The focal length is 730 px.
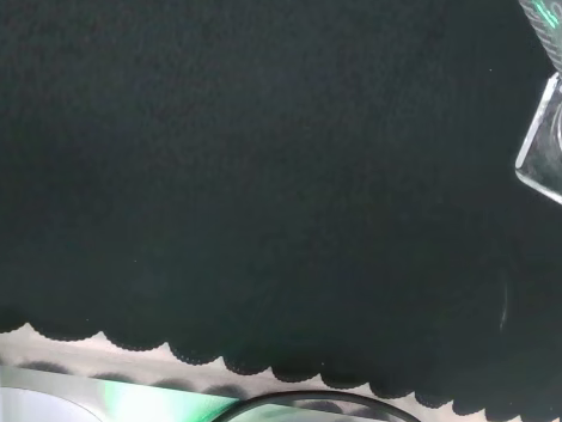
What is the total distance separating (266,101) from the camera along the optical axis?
1.104 ft

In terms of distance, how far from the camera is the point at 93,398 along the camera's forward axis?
42.6 cm

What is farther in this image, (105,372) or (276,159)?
(105,372)

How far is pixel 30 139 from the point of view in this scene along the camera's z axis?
0.325 m

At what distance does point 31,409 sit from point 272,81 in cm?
22.6

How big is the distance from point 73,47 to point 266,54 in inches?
3.19

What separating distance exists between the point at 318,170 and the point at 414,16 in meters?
0.089

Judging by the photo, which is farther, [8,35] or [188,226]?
[188,226]

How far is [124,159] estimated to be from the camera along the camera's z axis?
341 millimetres

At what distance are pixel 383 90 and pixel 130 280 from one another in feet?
0.535

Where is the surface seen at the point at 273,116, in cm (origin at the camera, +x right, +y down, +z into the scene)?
(-0.4, -4.5, 34.3)

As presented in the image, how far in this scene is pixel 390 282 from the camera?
0.428 m

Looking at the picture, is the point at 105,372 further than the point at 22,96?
Yes

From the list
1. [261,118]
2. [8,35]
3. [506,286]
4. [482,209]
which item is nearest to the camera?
[8,35]

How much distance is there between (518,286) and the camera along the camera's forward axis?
1.487 feet

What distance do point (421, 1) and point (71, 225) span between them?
0.195 meters

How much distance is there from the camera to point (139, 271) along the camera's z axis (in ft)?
1.258

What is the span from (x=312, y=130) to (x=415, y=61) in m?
0.059

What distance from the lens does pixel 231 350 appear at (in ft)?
1.424

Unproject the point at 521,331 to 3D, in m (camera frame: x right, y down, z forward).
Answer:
(0.158, 0.079, 0.481)

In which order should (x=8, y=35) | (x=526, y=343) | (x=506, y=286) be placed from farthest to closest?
(x=526, y=343)
(x=506, y=286)
(x=8, y=35)

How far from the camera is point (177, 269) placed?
15.29 inches

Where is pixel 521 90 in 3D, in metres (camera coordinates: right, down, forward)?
(0.120, -0.061, 0.362)
